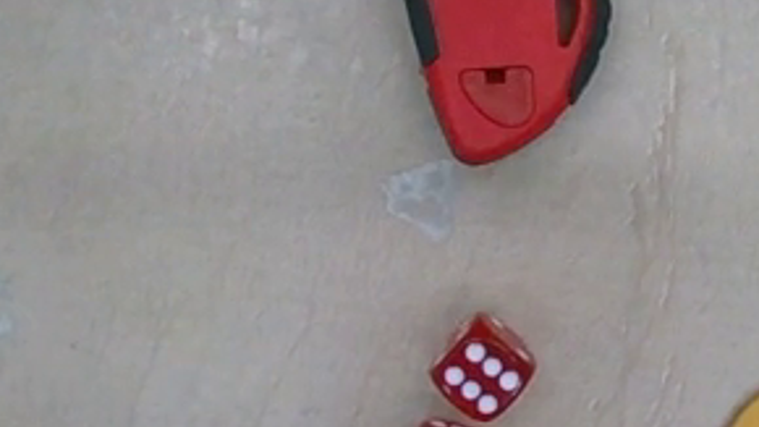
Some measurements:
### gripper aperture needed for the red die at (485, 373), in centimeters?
~1.8cm.

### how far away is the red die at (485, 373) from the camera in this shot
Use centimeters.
~24.1cm.

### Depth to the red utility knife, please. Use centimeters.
~21.8cm.

